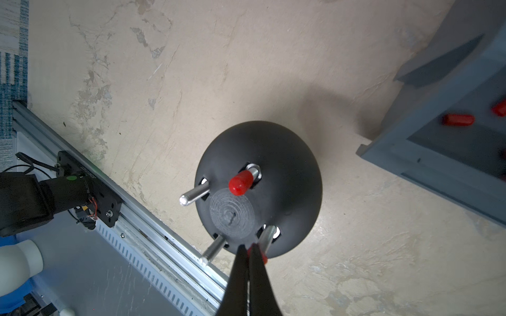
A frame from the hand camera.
Q1. The red sleeve at (240, 182) and the black dome at (287, 163): which one is nearer to the camera?
A1. The red sleeve.

Q2. How wide must the gripper open to fit around the black dome at (287, 163)?
A2. 10 centimeters.

